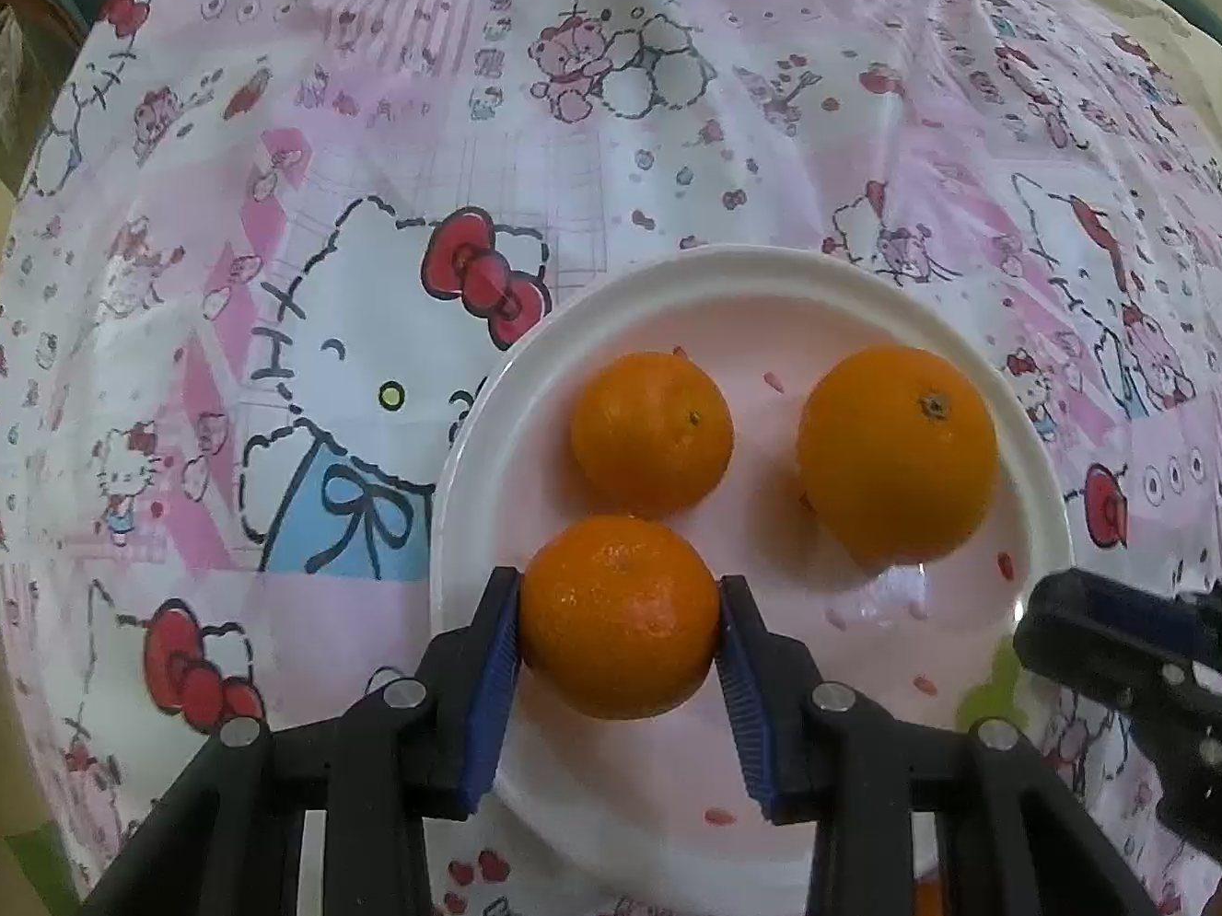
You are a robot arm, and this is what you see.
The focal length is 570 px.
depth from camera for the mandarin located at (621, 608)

3.9 inches

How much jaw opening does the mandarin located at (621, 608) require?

1.5 inches

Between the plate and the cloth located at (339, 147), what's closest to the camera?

the plate

